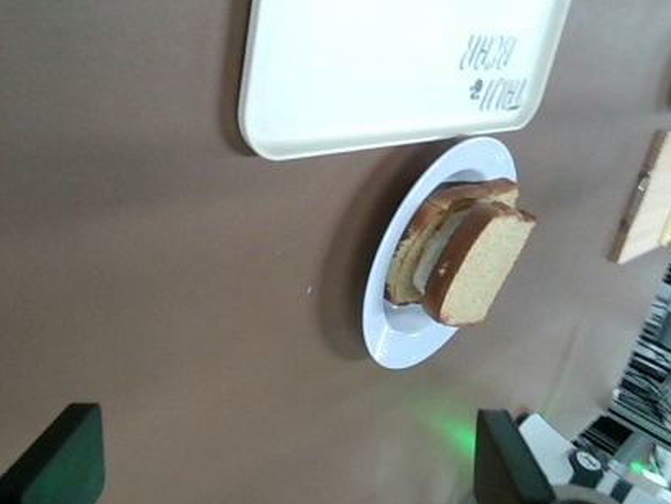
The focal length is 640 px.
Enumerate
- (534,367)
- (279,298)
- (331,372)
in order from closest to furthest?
1. (279,298)
2. (331,372)
3. (534,367)

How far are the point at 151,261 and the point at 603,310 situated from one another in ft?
3.397

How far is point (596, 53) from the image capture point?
705mm

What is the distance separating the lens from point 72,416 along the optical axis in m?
0.145

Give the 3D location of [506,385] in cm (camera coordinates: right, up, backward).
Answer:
(24.8, -19.2, -93.9)

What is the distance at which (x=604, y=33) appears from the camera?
0.699 meters

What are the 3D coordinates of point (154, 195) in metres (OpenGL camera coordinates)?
(-0.099, 0.031, -0.345)

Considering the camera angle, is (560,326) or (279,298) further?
(560,326)

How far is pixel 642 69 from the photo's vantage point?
2.748 ft

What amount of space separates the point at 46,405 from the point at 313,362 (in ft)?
0.751

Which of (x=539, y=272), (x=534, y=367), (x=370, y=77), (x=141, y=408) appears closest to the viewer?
(x=141, y=408)

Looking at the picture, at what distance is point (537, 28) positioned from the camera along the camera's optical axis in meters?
0.576

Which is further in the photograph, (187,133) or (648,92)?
(648,92)

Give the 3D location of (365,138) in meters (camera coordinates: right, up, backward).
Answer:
(0.022, 0.083, -0.456)

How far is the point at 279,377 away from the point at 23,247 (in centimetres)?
24.9

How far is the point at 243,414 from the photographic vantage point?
489 millimetres

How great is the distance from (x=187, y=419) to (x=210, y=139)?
0.660ft

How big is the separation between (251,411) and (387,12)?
0.311 metres

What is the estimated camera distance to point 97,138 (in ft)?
1.000

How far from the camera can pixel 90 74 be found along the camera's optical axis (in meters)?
0.289

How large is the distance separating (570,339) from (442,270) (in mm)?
714

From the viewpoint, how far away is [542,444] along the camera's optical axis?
1031 mm

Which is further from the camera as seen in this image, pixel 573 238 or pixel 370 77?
pixel 573 238
